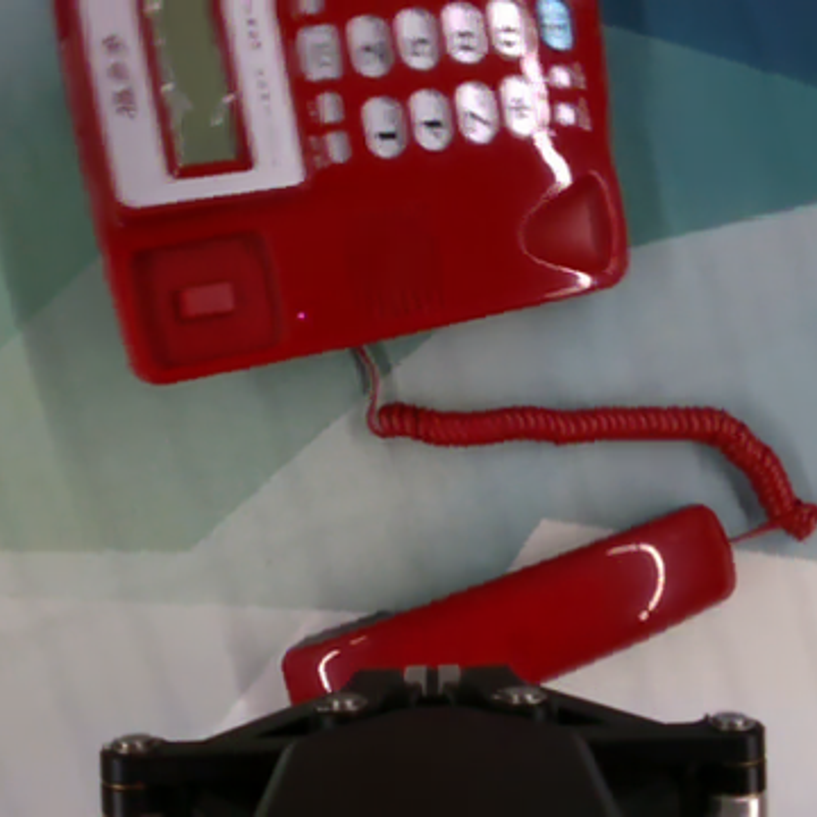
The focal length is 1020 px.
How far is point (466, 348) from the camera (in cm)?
44.5
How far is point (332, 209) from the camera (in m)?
0.39
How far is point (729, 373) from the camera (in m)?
0.45
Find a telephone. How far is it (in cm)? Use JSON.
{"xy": [348, 155], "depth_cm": 39.0}
